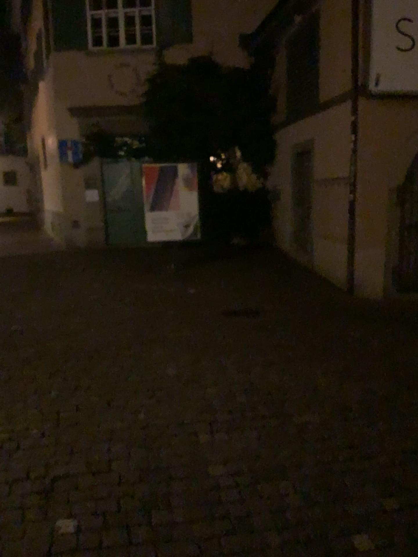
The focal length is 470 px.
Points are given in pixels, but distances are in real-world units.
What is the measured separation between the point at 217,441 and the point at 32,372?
5.96 feet

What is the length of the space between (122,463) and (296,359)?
84.9 inches

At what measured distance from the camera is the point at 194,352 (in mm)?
4418

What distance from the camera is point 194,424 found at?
3066 mm

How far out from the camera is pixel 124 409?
3234mm

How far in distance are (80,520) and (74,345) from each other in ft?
8.18

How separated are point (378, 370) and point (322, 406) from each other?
0.97 meters

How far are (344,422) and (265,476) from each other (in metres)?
0.86

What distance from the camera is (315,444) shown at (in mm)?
2875

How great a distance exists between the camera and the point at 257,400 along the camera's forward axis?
344 cm

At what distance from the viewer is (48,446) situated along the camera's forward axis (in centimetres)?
274

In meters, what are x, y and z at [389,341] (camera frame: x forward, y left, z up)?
(4.82, -1.86, -0.71)

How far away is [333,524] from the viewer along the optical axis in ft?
7.20

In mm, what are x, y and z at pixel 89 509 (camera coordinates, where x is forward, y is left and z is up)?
(2221, 560, -1117)

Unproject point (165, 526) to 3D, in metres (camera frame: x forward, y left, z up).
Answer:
(2.14, 0.19, -1.15)

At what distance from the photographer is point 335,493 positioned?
7.92 ft

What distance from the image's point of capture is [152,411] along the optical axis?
322cm
